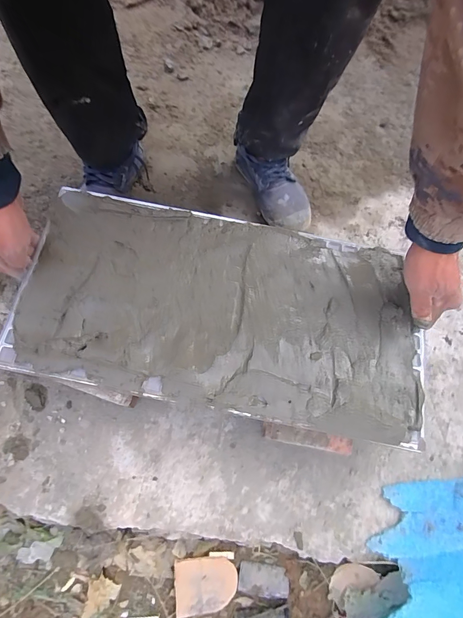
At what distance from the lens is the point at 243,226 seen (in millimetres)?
544

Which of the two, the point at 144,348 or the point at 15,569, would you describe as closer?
the point at 144,348

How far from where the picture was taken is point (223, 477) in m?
0.55

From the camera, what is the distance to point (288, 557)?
550 mm

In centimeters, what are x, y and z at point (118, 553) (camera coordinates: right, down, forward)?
(-18.2, 39.4, 53.3)

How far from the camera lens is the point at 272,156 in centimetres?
65.4

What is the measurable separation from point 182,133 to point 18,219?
0.53 m

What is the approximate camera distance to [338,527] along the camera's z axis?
539 millimetres

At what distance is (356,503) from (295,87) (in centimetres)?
64.9

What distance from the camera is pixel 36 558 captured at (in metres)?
0.54

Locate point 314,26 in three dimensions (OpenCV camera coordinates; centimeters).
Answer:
(10.3, -35.3, 43.7)

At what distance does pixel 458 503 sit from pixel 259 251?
0.52 m

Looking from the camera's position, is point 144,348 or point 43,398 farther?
point 43,398

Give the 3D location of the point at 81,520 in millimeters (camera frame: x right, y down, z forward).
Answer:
(-233, 327, 512)

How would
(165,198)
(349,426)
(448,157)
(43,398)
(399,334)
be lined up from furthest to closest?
(165,198)
(43,398)
(399,334)
(349,426)
(448,157)

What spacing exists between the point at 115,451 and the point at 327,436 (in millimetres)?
341

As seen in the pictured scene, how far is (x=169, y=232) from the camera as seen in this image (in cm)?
53.6

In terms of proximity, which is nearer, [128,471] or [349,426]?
[349,426]

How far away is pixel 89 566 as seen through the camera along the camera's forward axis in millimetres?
535

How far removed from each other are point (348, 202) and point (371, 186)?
0.07m

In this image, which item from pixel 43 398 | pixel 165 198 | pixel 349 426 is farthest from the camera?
pixel 165 198

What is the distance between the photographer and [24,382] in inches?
22.61

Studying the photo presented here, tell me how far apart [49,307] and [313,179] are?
2.016 feet
